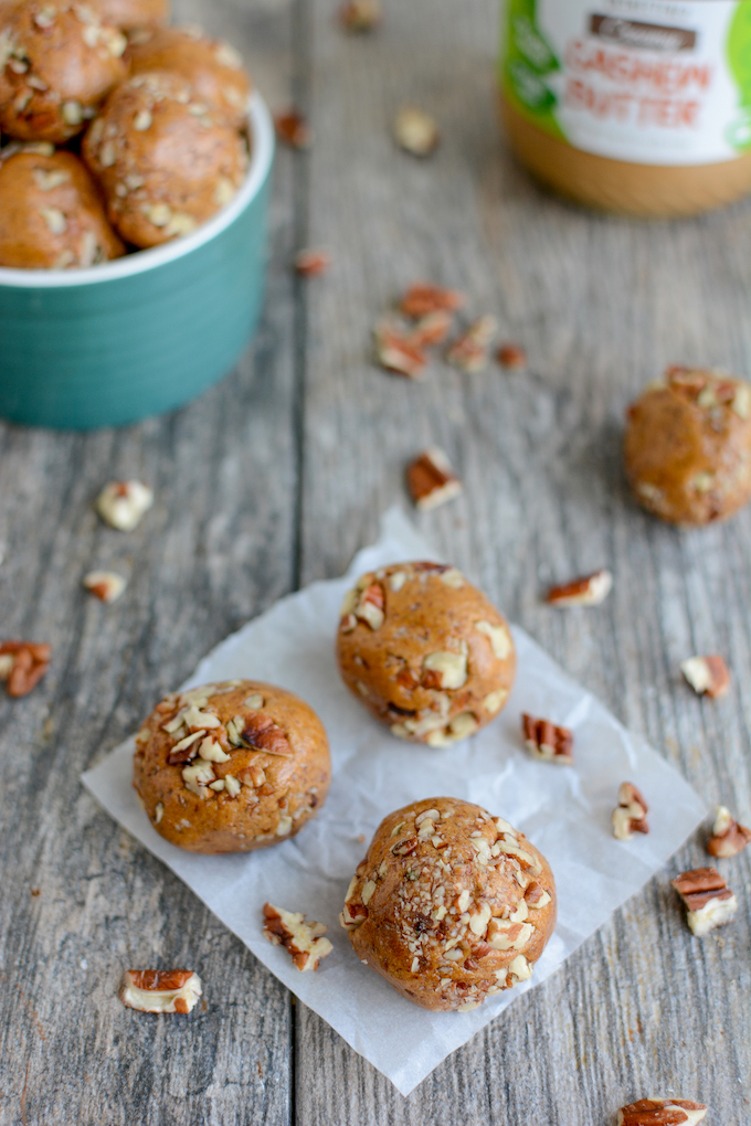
Between the white parchment paper square and point <458, 412>, the one more in the foreground is the white parchment paper square.
Between point <708, 409> and the chopped pecan piece at <161, 990>, the one more in the foreground is the chopped pecan piece at <161, 990>.
Between point <664, 432> and the protein ball with pecan topping at <451, 903>, the one more in the foreground is the protein ball with pecan topping at <451, 903>.
